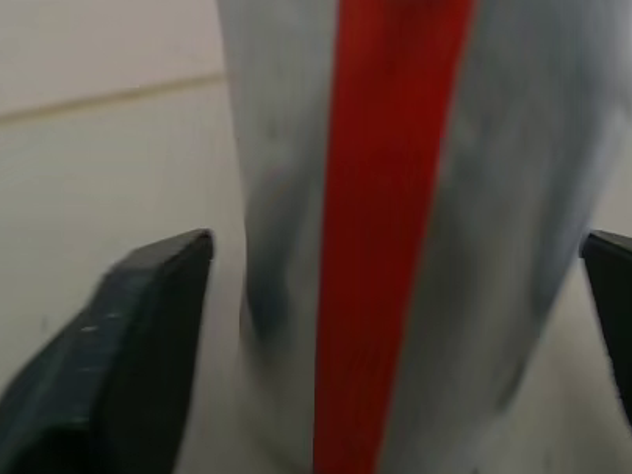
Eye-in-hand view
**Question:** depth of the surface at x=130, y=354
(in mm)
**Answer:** 65 millimetres

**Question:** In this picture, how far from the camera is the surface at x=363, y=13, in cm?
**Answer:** 5.1 centimetres

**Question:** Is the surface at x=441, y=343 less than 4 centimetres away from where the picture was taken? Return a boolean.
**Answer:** False

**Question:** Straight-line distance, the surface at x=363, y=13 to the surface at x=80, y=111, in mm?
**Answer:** 121 millimetres

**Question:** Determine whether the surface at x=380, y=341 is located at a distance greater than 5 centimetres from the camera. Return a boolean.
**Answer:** True

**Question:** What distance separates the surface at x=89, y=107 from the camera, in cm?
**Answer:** 15.5 centimetres

